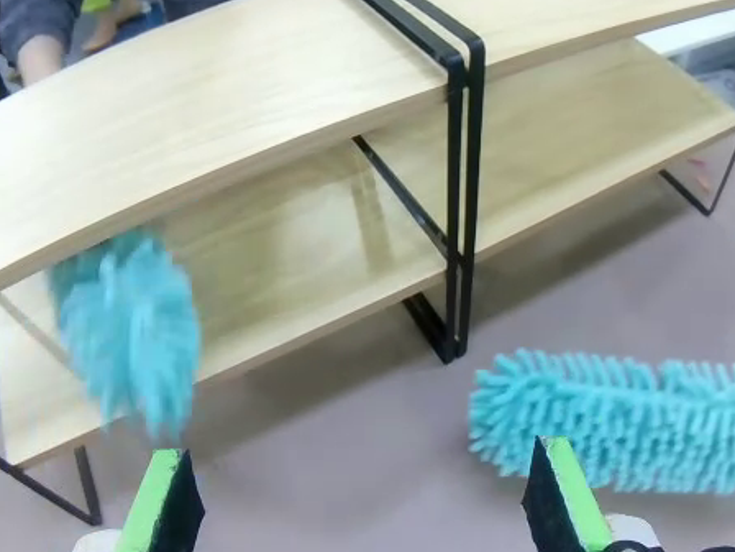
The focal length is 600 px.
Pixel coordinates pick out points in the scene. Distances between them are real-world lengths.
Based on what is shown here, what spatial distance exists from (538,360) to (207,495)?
33.7cm

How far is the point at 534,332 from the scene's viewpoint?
0.62 m

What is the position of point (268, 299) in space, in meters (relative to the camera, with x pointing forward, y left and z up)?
(0.478, 0.080, -0.019)

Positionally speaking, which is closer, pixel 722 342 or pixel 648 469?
pixel 648 469

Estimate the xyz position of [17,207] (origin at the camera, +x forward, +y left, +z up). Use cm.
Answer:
(31.8, 21.2, 4.3)

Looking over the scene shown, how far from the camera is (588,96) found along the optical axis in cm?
60.2

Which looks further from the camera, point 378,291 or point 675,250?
point 675,250

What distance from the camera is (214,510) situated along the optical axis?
0.53 metres

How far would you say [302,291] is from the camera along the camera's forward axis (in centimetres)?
48.1

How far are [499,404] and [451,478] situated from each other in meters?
0.13

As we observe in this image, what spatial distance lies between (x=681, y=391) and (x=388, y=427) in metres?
0.28

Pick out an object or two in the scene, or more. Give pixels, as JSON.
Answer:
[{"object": "small teal duster", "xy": [128, 324]}]

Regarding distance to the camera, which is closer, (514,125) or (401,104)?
(401,104)

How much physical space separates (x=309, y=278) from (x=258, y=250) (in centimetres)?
5.8

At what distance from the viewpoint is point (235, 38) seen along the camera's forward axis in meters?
0.40

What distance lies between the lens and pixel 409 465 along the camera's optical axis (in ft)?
1.79

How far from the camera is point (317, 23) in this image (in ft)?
1.30

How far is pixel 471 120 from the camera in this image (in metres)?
0.36
